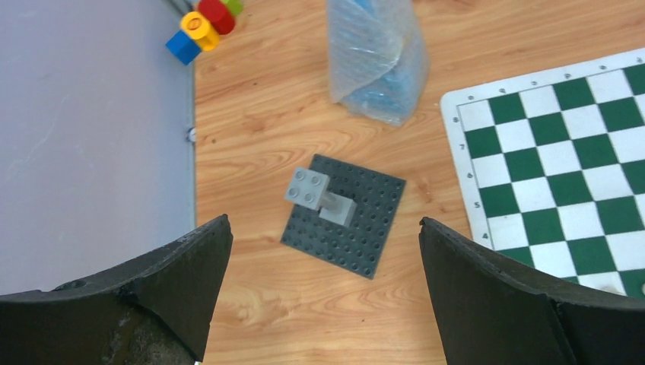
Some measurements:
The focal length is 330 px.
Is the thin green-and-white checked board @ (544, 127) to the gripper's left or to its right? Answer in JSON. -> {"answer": "right"}
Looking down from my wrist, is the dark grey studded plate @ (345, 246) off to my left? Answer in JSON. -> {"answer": false}
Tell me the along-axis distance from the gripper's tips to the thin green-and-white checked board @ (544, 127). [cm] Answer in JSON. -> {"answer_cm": 21.7}
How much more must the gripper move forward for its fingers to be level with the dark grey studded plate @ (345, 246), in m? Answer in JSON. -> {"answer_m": 0.114}
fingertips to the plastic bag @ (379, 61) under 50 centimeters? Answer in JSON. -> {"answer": true}
